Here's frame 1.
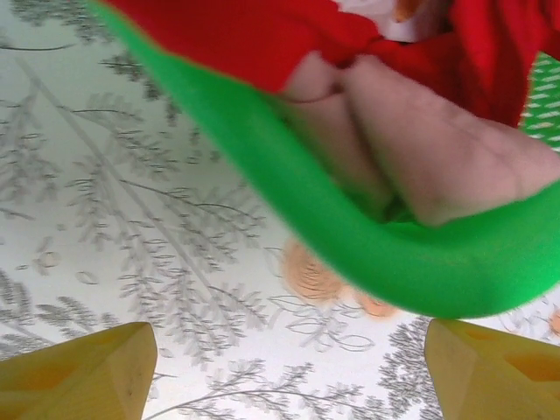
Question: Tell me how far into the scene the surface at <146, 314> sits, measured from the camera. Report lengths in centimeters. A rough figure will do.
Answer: 15 cm

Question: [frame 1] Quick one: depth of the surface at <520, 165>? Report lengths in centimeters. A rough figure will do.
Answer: 10 cm

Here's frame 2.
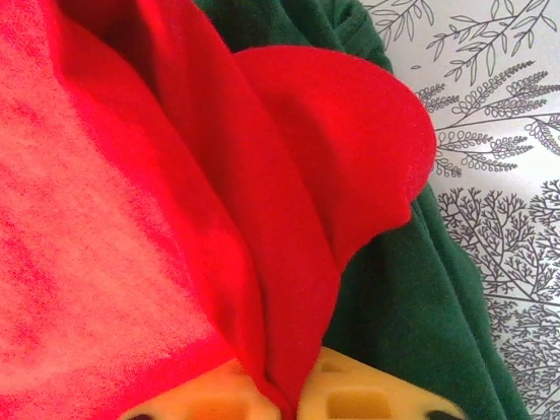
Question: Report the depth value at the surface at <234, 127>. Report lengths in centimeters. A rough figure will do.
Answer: 7 cm

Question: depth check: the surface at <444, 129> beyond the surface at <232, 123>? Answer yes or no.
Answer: Yes

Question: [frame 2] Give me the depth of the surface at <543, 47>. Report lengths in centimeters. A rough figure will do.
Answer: 13 cm

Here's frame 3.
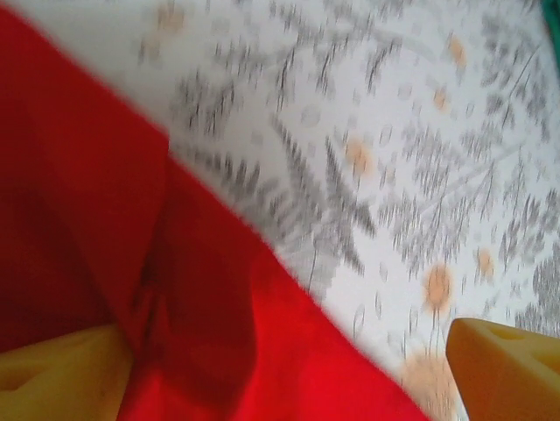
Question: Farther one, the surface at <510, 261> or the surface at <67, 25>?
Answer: The surface at <510, 261>

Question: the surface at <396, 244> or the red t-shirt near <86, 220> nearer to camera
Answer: The red t-shirt near <86, 220>

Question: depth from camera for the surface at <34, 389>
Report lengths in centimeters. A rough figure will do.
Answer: 6 cm

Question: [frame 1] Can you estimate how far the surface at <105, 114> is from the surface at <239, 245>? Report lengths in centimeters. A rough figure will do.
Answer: 8 cm

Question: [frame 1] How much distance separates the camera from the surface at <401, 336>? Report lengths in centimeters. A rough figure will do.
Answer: 19 cm

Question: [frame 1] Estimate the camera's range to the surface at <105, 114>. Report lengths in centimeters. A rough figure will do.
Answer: 15 cm

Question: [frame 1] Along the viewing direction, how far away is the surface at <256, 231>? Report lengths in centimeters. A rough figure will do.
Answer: 17 cm

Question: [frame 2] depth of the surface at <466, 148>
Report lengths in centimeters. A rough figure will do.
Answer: 14 cm

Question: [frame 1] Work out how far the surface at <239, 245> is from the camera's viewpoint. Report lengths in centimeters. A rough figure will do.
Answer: 17 cm

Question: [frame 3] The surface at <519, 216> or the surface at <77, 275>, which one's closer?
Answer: The surface at <77, 275>

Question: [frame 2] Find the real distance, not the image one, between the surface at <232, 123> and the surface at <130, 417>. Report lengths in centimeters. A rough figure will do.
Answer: 5 cm

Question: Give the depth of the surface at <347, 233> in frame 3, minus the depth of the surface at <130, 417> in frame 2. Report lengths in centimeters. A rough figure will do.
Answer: 9 cm

